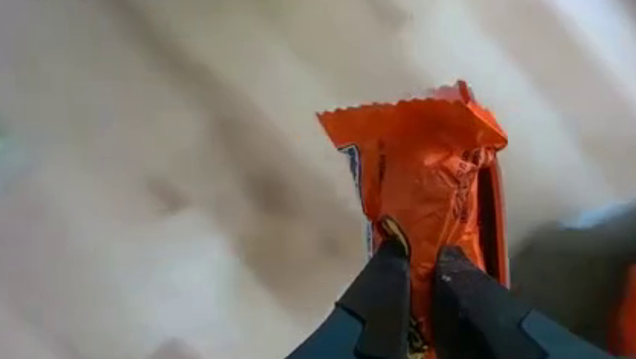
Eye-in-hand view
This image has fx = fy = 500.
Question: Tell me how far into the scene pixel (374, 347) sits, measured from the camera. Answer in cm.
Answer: 6.3 centimetres

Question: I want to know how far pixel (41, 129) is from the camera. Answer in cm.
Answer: 25.1 centimetres

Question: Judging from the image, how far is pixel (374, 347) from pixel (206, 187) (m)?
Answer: 0.198 metres

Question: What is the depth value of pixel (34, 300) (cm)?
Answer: 24.5 centimetres

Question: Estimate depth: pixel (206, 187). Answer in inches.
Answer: 9.9 inches

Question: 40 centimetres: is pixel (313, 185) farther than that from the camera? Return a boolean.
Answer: False

